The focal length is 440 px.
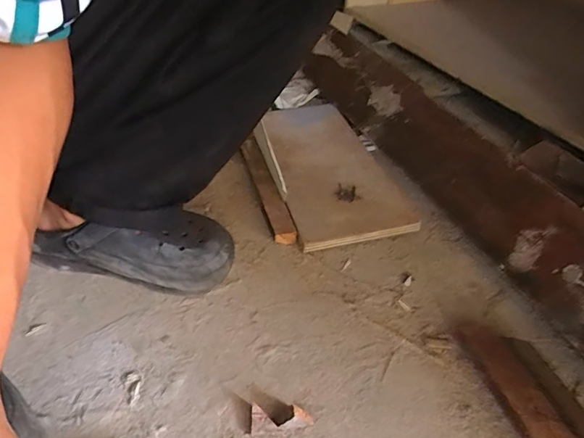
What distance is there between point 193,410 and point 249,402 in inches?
2.19

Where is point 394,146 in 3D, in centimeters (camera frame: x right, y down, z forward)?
(17.1, -12.2, 73.7)

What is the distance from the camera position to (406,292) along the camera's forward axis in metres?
0.56

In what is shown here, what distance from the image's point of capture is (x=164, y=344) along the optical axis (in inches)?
19.48

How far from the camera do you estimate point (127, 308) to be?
527 mm

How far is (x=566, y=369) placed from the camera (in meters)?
0.49

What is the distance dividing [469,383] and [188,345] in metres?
0.31

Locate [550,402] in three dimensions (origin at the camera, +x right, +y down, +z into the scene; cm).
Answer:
(25.6, 18.2, 43.7)

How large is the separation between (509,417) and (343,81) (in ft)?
2.10

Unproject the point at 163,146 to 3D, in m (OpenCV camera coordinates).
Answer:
(-0.132, -0.075, 0.453)

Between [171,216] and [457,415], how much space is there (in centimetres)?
38.4

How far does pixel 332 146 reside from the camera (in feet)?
2.44

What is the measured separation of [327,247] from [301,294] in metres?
0.09

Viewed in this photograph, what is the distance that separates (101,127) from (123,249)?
0.15m

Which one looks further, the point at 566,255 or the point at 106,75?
the point at 566,255

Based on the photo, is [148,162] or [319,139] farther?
[319,139]

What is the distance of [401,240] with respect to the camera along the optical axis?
0.63 metres

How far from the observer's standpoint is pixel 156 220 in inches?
20.63

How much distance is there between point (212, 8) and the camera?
368mm

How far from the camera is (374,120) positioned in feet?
2.54

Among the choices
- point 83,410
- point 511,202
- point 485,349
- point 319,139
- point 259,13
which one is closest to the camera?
point 259,13

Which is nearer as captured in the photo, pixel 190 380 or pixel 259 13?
pixel 259 13

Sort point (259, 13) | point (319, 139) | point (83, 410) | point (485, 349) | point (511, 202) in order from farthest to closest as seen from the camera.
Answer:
point (319, 139) > point (511, 202) > point (485, 349) > point (83, 410) > point (259, 13)
